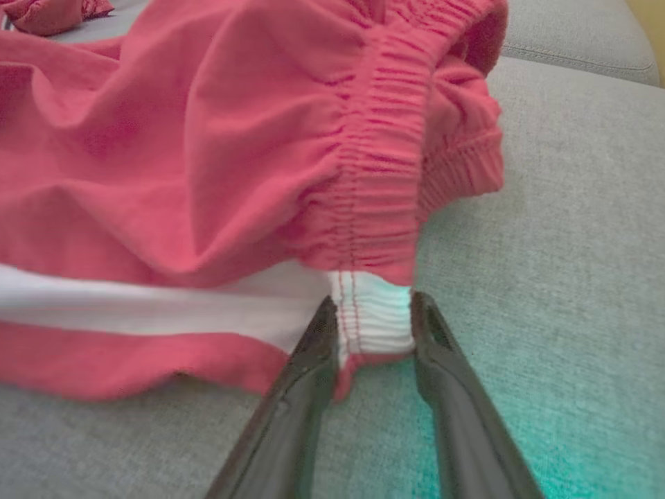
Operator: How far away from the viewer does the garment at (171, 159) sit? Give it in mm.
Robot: 109
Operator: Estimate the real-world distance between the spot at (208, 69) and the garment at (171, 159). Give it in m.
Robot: 0.033
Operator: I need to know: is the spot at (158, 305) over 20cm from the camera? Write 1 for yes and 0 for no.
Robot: 0
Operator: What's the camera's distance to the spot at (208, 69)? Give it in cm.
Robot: 8.5
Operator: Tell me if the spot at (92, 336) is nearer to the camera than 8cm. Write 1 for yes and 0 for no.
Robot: 0
